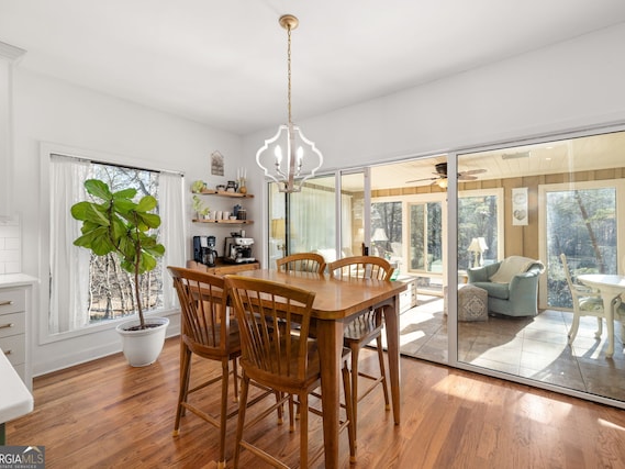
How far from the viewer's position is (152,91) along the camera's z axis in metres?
3.31

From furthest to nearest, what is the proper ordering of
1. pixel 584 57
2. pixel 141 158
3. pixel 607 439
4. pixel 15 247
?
1. pixel 141 158
2. pixel 15 247
3. pixel 584 57
4. pixel 607 439

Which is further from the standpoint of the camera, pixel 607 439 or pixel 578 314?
pixel 578 314

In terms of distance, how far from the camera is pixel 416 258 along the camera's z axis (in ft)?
21.4

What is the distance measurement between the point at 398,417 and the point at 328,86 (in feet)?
9.61

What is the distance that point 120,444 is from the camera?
1.95 metres

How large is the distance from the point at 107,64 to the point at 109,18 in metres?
0.70

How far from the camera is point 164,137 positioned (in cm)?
384

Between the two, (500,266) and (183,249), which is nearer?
(500,266)

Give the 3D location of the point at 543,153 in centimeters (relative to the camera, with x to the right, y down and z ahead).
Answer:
(188, -66, 247)

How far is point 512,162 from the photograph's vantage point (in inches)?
104

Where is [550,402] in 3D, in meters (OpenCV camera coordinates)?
(1.79, 1.26, 2.27)

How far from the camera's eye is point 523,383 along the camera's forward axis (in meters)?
2.53

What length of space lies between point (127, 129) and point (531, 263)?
13.8ft

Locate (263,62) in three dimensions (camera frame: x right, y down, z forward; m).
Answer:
(-0.42, -1.48, 2.72)

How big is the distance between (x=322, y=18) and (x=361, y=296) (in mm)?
1879

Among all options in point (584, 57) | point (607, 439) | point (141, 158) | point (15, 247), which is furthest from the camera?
point (141, 158)

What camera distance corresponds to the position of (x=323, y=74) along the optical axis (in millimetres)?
2896

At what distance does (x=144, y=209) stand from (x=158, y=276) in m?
1.14

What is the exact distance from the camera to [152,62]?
9.01 ft

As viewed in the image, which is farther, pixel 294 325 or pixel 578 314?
pixel 294 325

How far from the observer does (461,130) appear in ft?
9.19

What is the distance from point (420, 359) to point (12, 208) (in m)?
3.74
